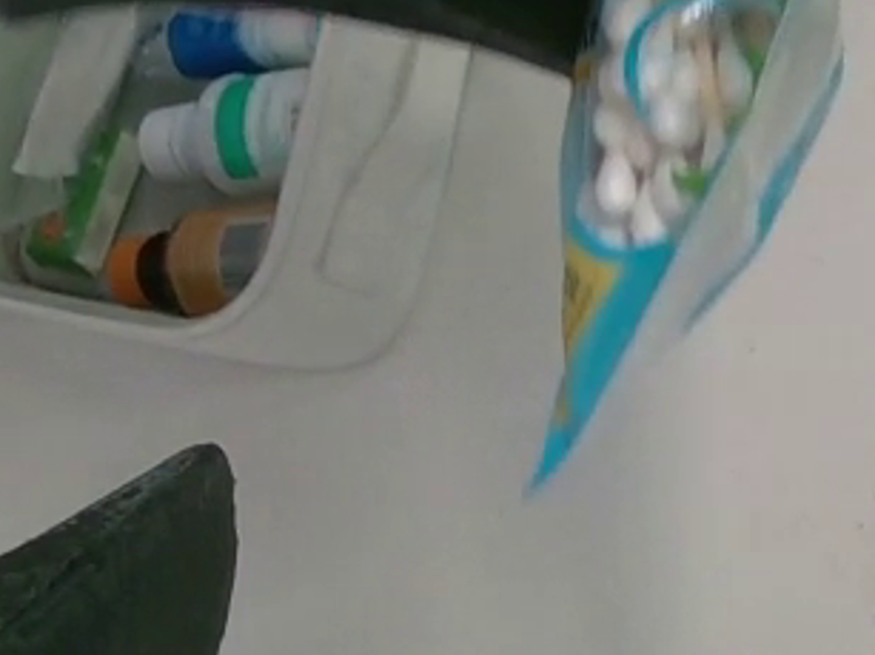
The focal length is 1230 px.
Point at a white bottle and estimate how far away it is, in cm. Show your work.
Location: (218, 140)
Edges: (222, 81), (222, 189)
Apparent span = 189 - 81 = 108 px
True span ~ 3.9 cm
Depth = focal length * true span / apparent span = 1230 * 3.9 / 108 = 44.4 cm
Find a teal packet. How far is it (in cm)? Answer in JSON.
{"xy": [713, 52], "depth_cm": 17.5}
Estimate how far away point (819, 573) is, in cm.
37.5
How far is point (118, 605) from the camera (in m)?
0.11
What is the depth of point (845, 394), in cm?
38.0
